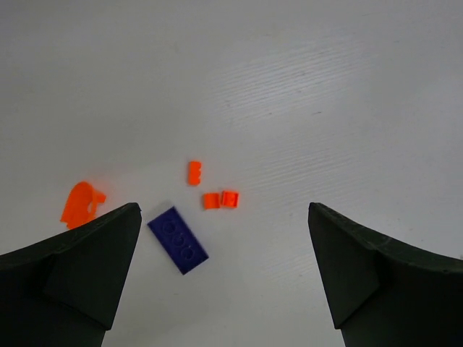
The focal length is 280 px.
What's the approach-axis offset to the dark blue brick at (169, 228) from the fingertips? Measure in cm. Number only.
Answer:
5.9
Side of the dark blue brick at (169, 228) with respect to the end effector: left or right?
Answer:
left
